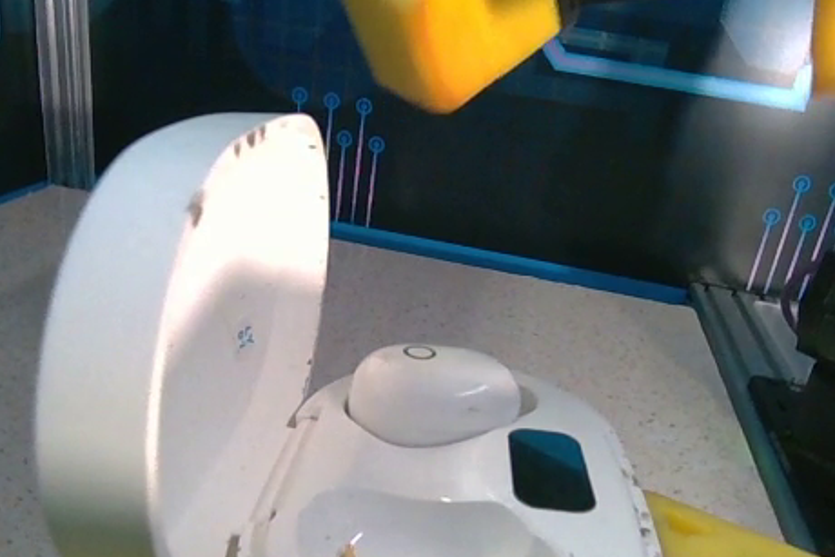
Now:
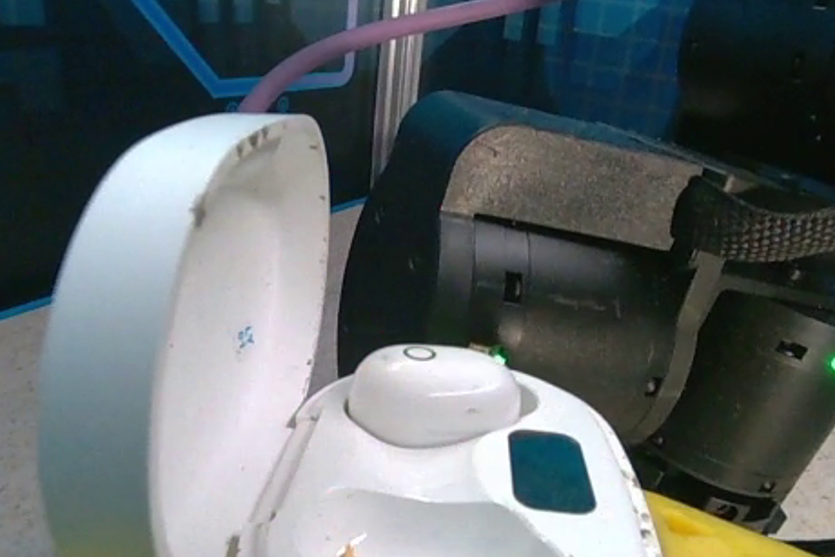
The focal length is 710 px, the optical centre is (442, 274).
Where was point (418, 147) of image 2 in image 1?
moved
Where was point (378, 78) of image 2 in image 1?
[37, 43]
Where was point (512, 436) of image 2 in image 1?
moved
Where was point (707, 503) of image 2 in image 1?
hidden
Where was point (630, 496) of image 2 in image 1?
on the gripper
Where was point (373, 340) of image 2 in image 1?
moved
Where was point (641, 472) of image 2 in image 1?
hidden
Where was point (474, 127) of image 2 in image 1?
moved
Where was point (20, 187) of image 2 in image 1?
out of view
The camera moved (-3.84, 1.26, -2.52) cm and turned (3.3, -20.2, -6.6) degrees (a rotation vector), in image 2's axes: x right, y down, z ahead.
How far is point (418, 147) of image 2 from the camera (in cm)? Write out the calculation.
Same point in image 1: it moved, so can't triangulate
Depth ≈ 13.7 cm
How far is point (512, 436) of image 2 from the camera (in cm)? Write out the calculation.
Same point in image 1: it moved, so can't triangulate
Depth ≈ 8.0 cm
